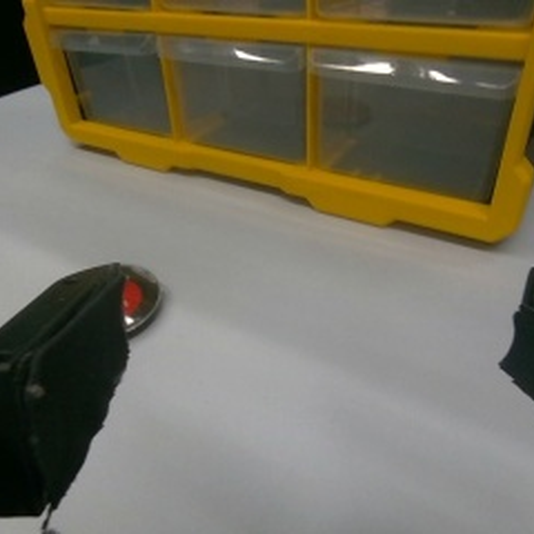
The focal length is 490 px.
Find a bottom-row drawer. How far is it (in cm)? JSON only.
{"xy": [410, 116], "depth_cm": 28.3}
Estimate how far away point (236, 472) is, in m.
0.19
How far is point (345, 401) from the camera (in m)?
0.21
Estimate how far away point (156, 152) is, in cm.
39.6
